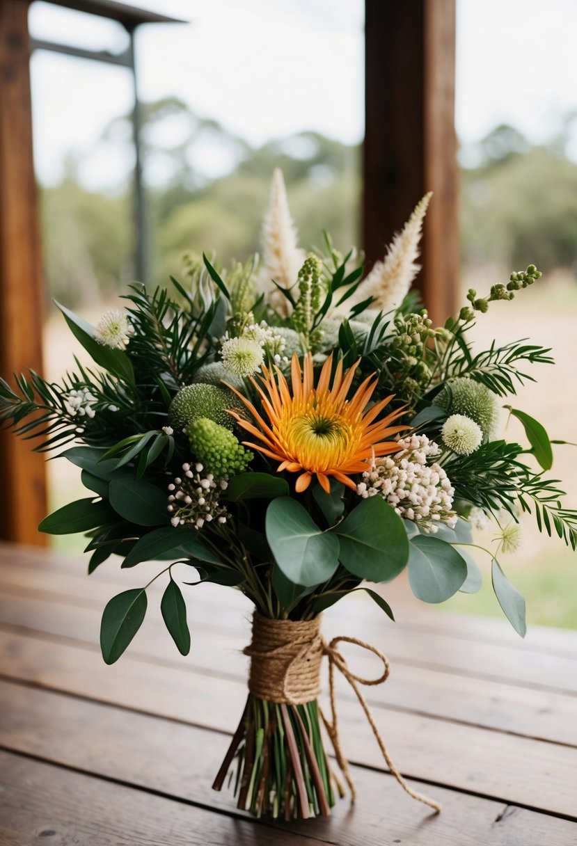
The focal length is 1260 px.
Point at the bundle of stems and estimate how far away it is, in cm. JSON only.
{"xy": [278, 762], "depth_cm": 88.6}
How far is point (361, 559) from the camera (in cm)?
75.7
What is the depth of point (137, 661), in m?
1.206
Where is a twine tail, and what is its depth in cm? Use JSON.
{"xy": [365, 706], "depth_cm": 91.2}
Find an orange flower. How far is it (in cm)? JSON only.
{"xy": [319, 424], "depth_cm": 79.1}
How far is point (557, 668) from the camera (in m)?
1.175
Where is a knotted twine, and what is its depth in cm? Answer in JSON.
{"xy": [301, 678], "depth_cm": 88.7}
